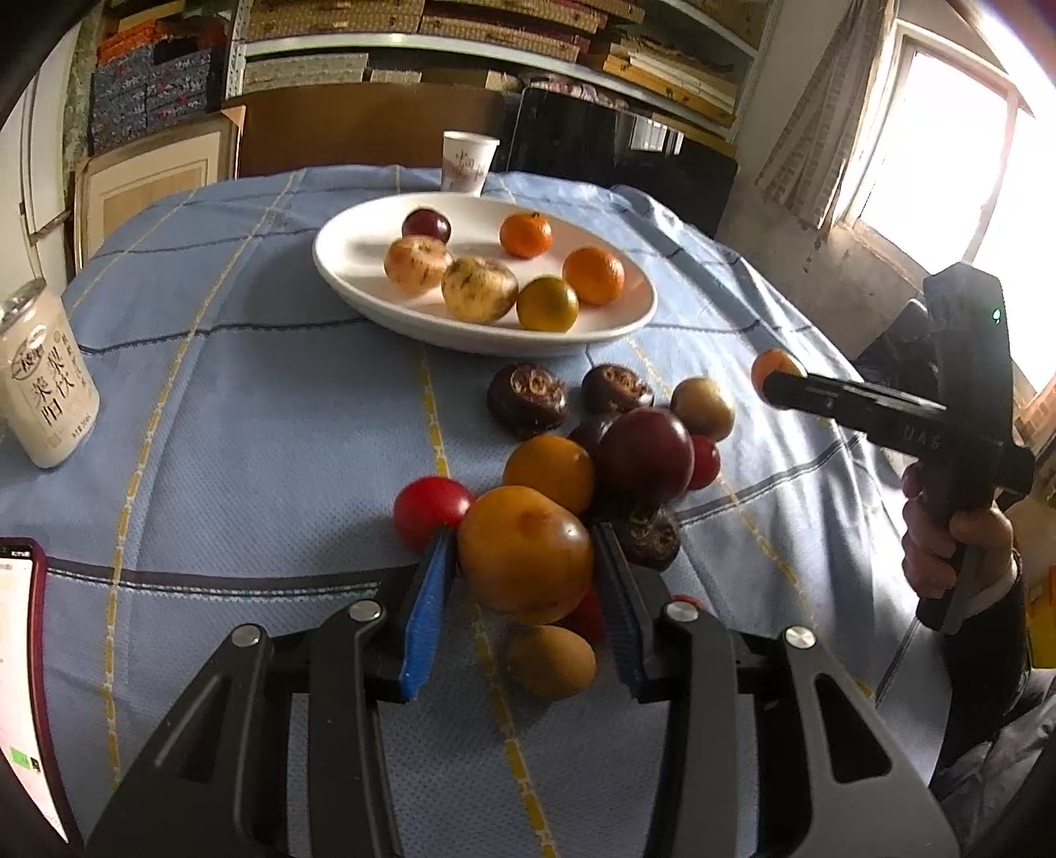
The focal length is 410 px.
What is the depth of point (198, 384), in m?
0.172
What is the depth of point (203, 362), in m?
0.183
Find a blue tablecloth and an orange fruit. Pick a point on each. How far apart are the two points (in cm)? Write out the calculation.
Blue tablecloth: pixel (264, 410), depth: about 17.5 cm
Orange fruit: pixel (525, 555), depth: about 10.4 cm
Gap across the image: about 13.8 cm
Depth gap = 17.5 - 10.4 = 7.1 cm
Total distance = sqrt(gap across the image^2 + depth gap^2) = sqrt(13.8^2 + 7.1^2) = 15.5 cm
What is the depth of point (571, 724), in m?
0.115
